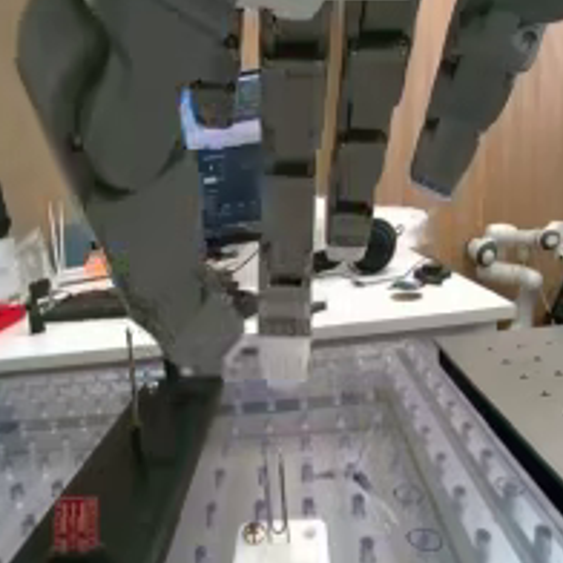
- What's the straight distance from pixel (377,443) over to pixel (383,191) in mm?
- ~2354mm.
- What's the straight distance from pixel (535,188) over to pixel (412,550) in mm?
- ~3047mm.
- What's the straight distance from pixel (415,119) over to pixel (354,337) in mm?
- ~2033mm.
- Work out how far pixel (535,188) is from the camera's viewpoint. (in mm)
- ~2667mm.
- How far off is pixel (354,337) from whoever took this picture in mm?
- ~671mm.
- closer one? pixel (509,527) / pixel (415,119)
- Pixel (509,527).
- Pixel (377,443) is how far from the camera in mm?
- ~238mm.
